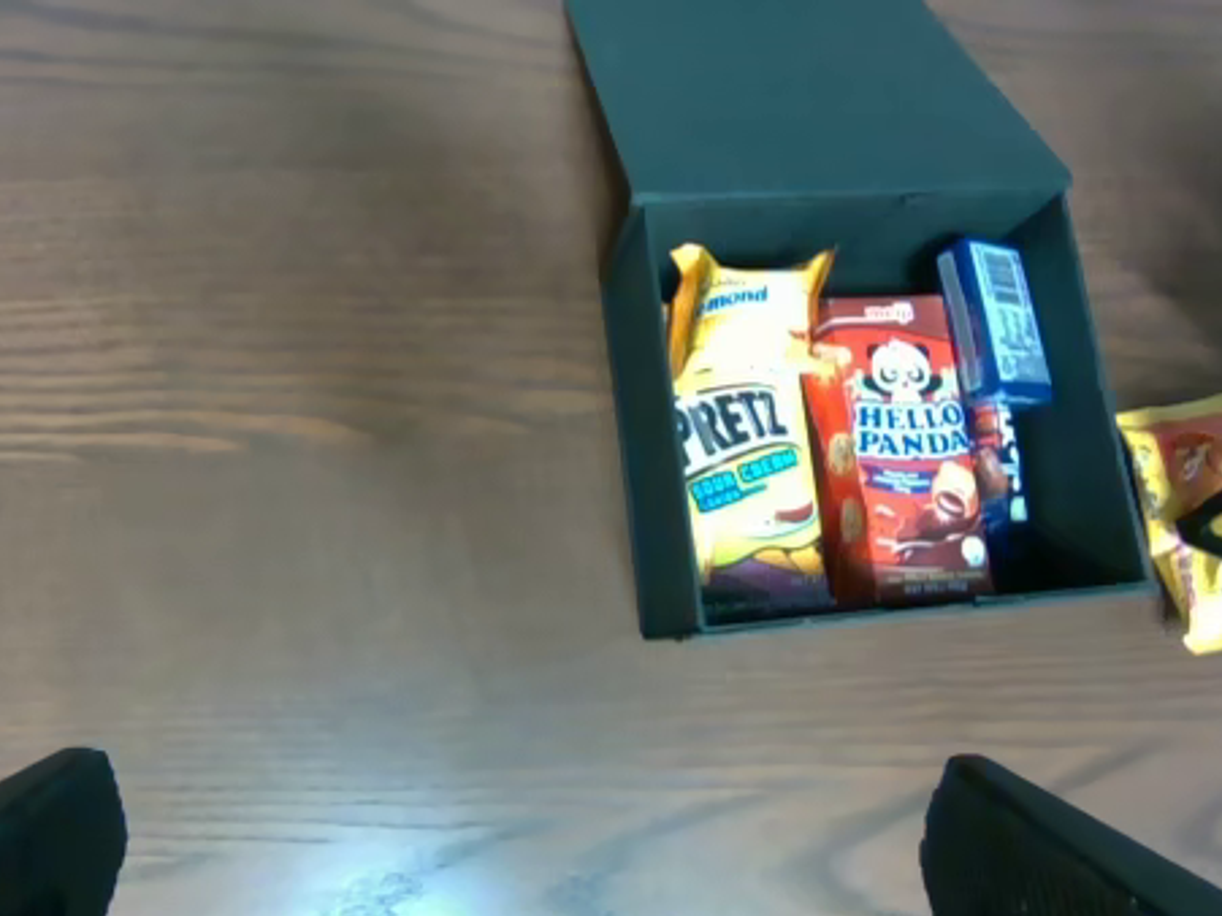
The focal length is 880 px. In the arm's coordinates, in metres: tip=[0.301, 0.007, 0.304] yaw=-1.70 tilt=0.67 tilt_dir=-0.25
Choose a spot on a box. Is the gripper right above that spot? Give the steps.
Box: at (814, 126)
Going straight down, the gripper lands at: (445, 705)
Error right in the picture ≈ 0.162 m
Error up in the picture ≈ 0.263 m
Picture right, in the arm's axes = (cos(yaw), sin(yaw)) = (cos(-1.70), sin(-1.70)) = (-0.129, -0.992)
Picture up, in the arm's axes = (-sin(yaw), cos(yaw)) = (0.992, -0.129)
Move = error right × picture right + error up × picture up = 0.162 × (-0.129, -0.992) + 0.263 × (0.992, -0.129) = (0.240, -0.195) m
New position = tip + move = (0.301, 0.007) + (0.240, -0.195) = (0.541, -0.188) m
Distance to move = √(0.240² + (-0.195)²) = 0.309 m
Lined up (within 0.02 m)? 0.309 ≥ 0.02, so no
